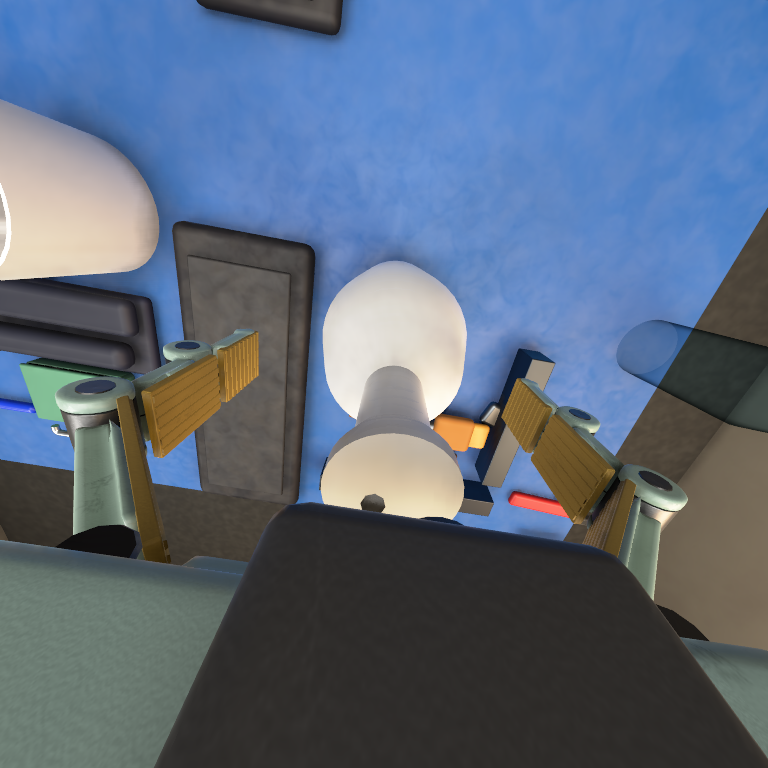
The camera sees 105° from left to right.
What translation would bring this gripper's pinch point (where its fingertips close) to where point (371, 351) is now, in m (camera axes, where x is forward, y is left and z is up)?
(-0.008, 0.010, 0.016)

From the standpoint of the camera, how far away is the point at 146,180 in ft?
1.457

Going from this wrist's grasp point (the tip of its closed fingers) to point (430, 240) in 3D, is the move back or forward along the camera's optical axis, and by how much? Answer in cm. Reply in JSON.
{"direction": "forward", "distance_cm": 25.8}

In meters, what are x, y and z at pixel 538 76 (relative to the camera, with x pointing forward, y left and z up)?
(0.381, -0.201, 0.399)

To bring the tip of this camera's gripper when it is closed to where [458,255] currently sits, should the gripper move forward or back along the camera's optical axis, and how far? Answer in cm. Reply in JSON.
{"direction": "forward", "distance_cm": 26.5}

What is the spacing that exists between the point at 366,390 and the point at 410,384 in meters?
0.026

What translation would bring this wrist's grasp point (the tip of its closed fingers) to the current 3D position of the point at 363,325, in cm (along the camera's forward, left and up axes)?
(0.3, 1.6, 3.6)

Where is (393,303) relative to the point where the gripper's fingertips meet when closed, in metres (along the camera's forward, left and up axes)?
(0.005, -0.005, 0.052)

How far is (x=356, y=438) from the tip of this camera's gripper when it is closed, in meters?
0.103

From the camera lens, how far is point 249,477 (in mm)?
619

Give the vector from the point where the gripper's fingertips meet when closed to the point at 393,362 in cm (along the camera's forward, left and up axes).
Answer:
(-1.5, -0.5, 0.8)

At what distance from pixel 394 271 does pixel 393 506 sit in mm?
210

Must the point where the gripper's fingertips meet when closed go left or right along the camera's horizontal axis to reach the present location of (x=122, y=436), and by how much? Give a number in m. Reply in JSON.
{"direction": "left", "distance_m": 0.081}

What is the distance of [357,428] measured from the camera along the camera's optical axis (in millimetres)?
113

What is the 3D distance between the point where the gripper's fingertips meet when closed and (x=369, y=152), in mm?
391

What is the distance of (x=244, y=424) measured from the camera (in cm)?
56.5

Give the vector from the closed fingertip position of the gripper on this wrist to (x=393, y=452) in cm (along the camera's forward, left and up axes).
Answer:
(-9.8, -0.2, -3.1)

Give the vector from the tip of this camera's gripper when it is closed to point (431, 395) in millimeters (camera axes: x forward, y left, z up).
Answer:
(1, -32, -14)

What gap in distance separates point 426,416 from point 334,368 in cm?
9.9

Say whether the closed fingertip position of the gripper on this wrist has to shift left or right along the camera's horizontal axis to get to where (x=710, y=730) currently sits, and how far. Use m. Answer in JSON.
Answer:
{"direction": "right", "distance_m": 0.016}
